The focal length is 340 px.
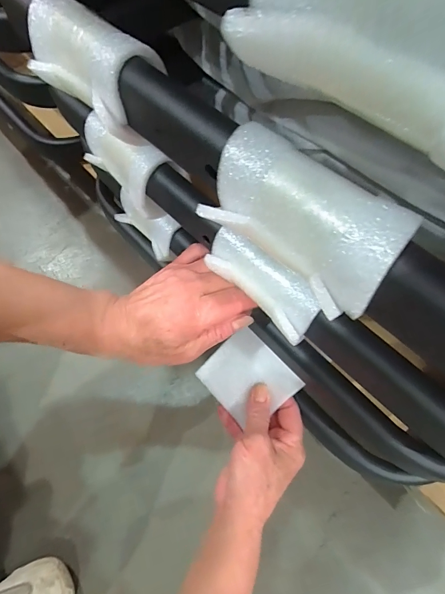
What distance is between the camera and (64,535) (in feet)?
1.385

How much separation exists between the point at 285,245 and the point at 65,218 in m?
0.627

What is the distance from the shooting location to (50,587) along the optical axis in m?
0.376

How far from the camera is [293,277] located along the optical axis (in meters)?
0.199

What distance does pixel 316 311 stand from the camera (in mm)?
194

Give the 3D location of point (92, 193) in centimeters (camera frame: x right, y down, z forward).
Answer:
(-27.1, -21.5, 71.7)

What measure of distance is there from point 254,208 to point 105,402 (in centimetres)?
42.7

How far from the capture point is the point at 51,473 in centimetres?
45.3

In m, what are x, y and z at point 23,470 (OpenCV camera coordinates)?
(-0.263, 0.229, 0.455)

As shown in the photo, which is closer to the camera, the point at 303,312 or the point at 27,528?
the point at 303,312

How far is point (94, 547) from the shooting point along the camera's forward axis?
0.415 metres

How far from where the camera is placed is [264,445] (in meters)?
0.284

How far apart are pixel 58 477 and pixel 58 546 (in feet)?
0.248

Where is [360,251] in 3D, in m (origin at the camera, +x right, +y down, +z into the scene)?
(0.048, -0.016, 0.119)

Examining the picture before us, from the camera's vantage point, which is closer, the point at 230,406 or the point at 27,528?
the point at 230,406

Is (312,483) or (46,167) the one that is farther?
(46,167)

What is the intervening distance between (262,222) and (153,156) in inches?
5.41

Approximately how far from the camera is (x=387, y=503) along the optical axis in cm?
42.7

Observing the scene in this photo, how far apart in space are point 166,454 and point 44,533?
0.552ft

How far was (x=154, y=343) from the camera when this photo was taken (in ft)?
0.801

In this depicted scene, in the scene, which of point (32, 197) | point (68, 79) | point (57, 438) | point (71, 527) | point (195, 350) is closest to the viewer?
point (68, 79)

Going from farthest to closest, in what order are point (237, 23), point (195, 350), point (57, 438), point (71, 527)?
point (57, 438) > point (71, 527) > point (195, 350) > point (237, 23)

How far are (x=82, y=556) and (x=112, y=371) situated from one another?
0.224 metres
